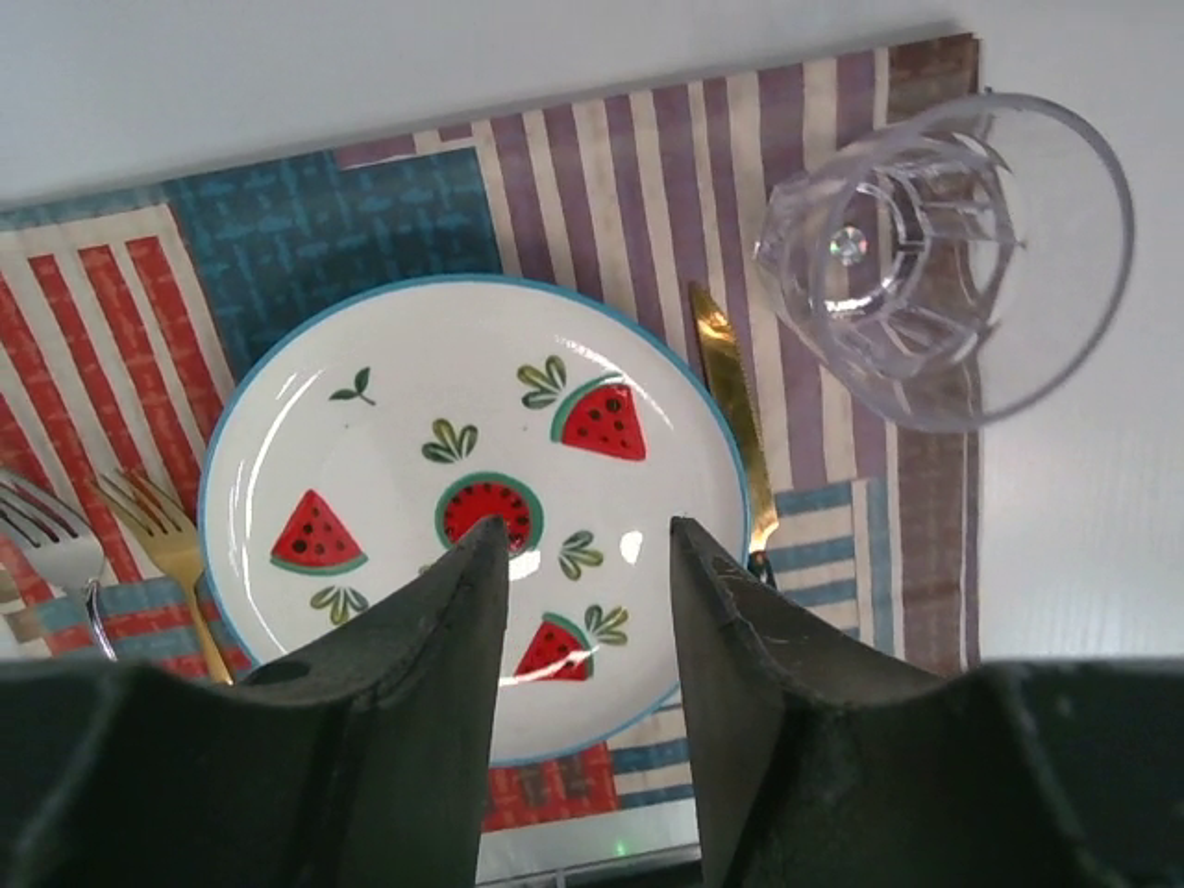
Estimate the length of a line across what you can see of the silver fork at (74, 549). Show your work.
Actual size ≈ 2.7 cm
Edges: (43, 576), (94, 532)
Apparent size = √((94 - 43)² + (576 - 532)²) = 67 px
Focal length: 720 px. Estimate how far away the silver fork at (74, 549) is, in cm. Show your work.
Depth = focal length · actual size / apparent size = 720 · 2.7 / 67 = 29.0 cm
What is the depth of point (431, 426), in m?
0.268
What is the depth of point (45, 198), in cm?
24.1
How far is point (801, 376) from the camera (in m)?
0.280
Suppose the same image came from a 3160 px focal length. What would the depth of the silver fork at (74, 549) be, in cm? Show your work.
Depth = focal length · actual size / apparent size = 3160 · 2.7 / 67 = 127.3 cm
